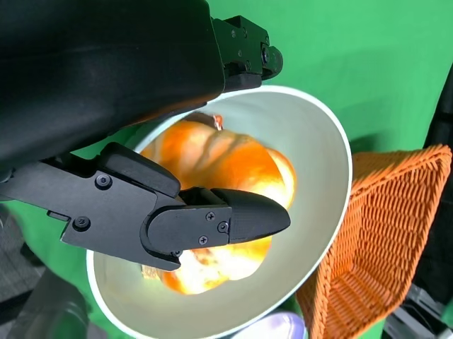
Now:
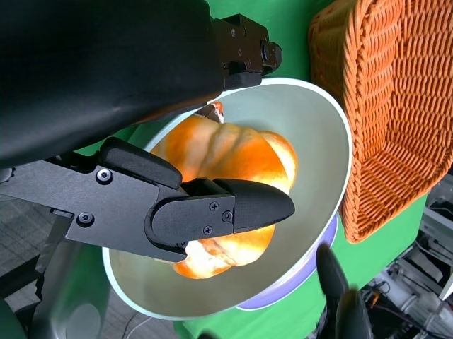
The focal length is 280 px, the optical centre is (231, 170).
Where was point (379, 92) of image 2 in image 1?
[349, 227]
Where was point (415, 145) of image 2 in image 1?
[376, 272]
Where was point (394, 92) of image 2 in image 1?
[362, 228]
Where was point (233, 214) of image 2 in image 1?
moved
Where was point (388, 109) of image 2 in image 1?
[356, 240]
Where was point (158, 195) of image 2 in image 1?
moved
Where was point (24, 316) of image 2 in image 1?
out of view
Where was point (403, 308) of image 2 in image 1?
out of view
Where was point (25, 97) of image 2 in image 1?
on the gripper
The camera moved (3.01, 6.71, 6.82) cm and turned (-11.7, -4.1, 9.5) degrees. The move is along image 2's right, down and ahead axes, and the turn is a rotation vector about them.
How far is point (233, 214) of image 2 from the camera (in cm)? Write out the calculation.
In image 1: it moved, so can't triangulate
Depth ≈ 13.0 cm
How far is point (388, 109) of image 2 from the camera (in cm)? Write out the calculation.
In image 1: (356, 240)
Lens distortion: small
Without the rotation = (356, 240) rotated by (11.7, 4.1, -9.5) degrees = (383, 160)
Parallax in y = 160 - 109 = 51 px
Pixels from centre = 160 - 170 = -10 px
Depth = (focal length * move down - pixels from centre * move ahead) / parallax = (280 * 6.71 - (-10) * 6.82) / 51 = (1878.8 - (-68.2)) / 51 = 1947 / 51 = 38.2 cm
